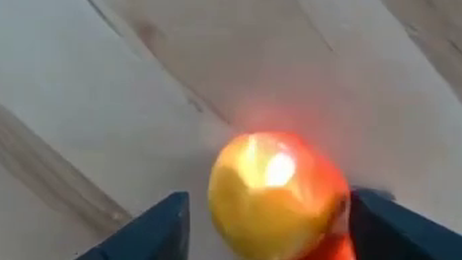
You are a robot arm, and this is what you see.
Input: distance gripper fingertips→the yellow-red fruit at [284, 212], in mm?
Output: 16
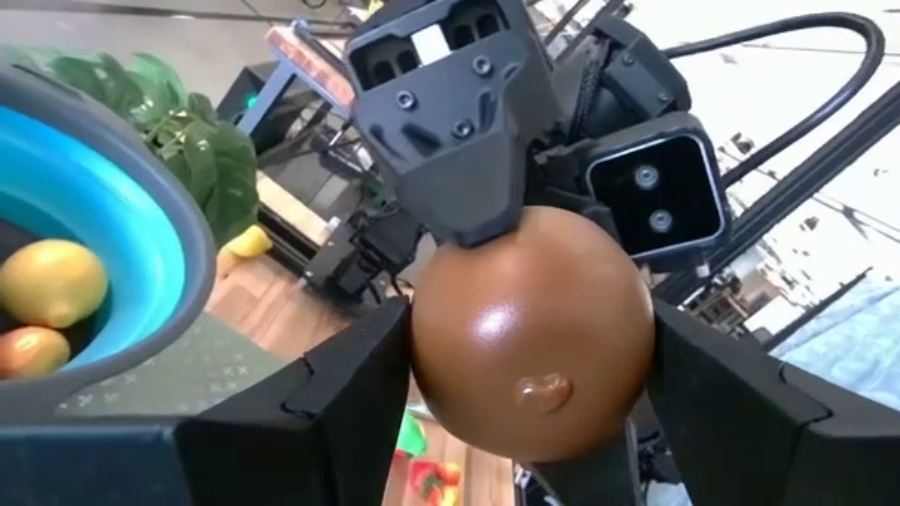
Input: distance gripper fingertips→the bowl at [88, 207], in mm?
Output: 293
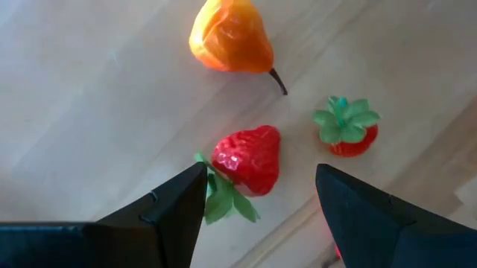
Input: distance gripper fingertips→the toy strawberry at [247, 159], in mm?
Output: 14
